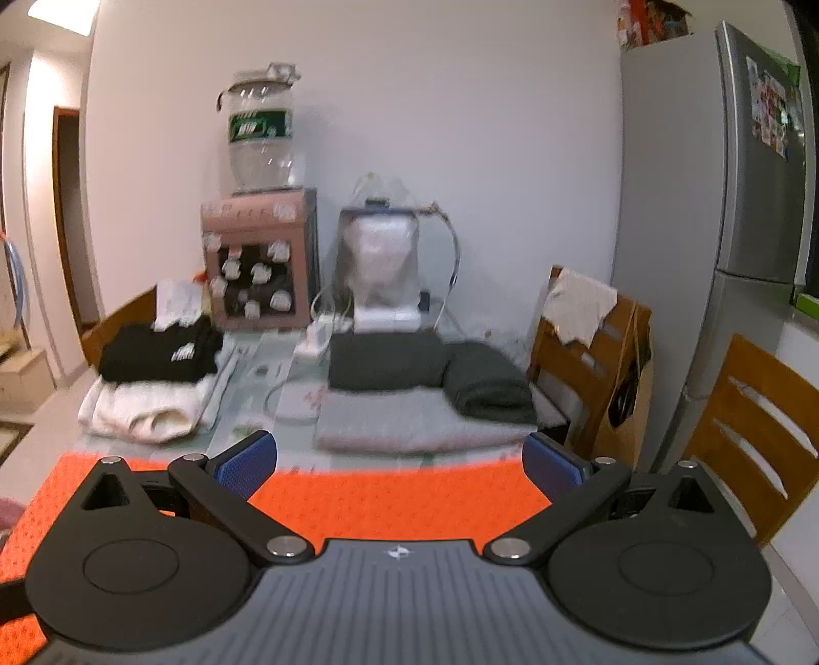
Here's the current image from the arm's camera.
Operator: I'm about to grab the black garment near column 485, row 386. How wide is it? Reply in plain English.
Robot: Approximately 135 mm.
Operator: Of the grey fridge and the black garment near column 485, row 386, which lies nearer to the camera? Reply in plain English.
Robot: It looks like the black garment is nearer.
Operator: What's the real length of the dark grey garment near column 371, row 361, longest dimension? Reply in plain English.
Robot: It's 190 mm long.
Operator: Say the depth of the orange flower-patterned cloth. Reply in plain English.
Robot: 438 mm.
